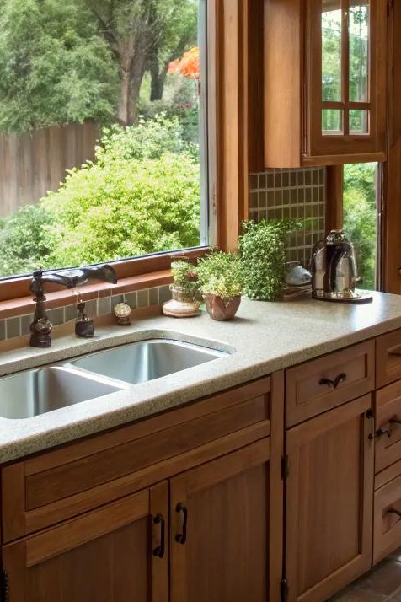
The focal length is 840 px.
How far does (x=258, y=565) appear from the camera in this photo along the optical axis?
2463 mm

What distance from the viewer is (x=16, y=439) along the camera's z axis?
5.61 ft

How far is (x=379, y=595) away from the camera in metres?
2.96

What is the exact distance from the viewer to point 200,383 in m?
2.10

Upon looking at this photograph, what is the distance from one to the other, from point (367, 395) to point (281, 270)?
20.2 inches

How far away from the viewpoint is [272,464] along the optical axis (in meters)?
2.43

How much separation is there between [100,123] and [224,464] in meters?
1.21

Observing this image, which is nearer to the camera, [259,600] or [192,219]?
[259,600]

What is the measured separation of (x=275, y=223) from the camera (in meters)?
2.99

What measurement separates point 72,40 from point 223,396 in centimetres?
127

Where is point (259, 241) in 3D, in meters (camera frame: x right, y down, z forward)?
(0.20, -0.21, 2.93)

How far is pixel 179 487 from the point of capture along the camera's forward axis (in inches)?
83.7

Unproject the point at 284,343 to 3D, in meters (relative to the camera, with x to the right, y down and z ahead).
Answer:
(0.24, 0.12, 2.47)

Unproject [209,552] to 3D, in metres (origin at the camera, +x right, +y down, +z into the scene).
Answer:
(0.02, 0.64, 2.28)

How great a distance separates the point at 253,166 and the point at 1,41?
1.03 m

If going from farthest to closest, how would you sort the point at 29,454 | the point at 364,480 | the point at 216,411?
1. the point at 364,480
2. the point at 216,411
3. the point at 29,454

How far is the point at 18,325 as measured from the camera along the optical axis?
239cm

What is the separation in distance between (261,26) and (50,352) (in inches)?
56.2

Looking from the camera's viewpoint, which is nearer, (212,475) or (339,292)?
(212,475)

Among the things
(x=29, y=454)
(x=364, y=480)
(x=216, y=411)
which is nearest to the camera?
(x=29, y=454)

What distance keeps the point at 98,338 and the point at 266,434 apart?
55 cm

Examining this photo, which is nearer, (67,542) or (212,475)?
(67,542)

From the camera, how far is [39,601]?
1.85m
